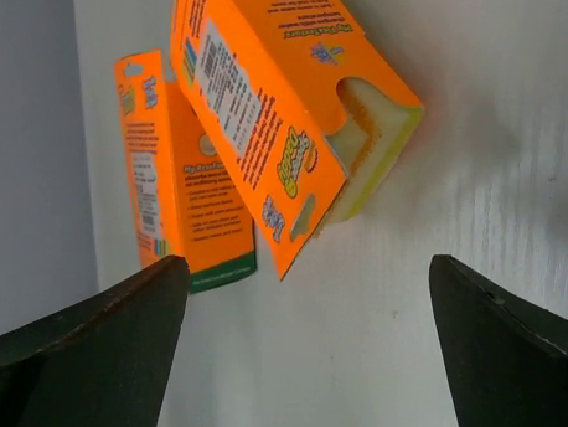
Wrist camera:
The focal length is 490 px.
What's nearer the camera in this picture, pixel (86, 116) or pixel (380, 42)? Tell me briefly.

Pixel (380, 42), by the look of it.

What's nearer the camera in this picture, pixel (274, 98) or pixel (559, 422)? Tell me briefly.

Pixel (559, 422), by the look of it.

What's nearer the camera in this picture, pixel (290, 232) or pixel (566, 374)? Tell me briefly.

Pixel (566, 374), by the look of it.

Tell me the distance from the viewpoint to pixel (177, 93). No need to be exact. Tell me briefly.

Its depth is about 249 millimeters.

